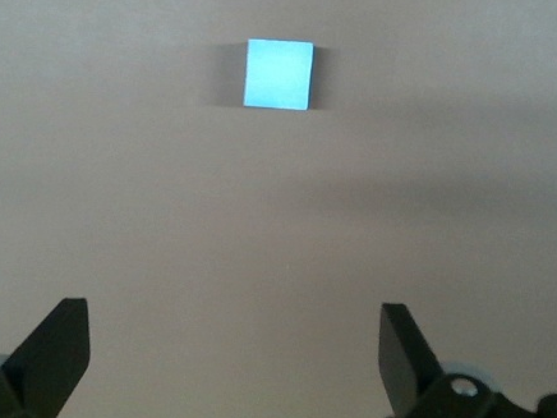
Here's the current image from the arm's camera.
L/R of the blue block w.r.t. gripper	right
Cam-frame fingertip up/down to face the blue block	up
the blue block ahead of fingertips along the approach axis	0.297 m
